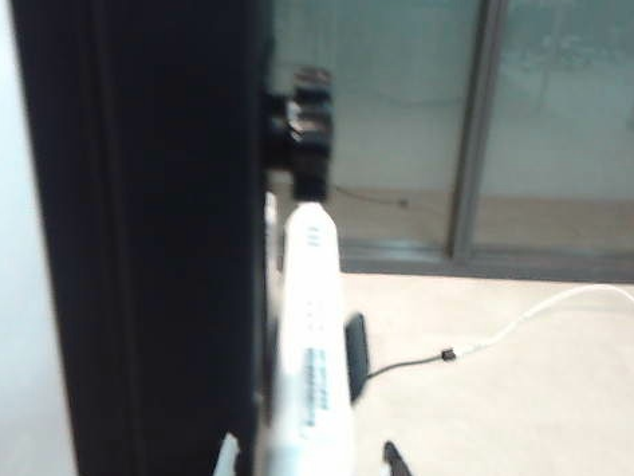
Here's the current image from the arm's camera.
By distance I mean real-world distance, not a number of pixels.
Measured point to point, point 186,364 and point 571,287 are 1.79 metres apart.
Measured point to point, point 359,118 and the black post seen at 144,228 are 1.50 metres apart.
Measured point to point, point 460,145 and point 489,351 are 0.53 metres apart.
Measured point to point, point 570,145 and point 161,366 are 1.63 metres apart.
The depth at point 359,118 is 1.56 metres.
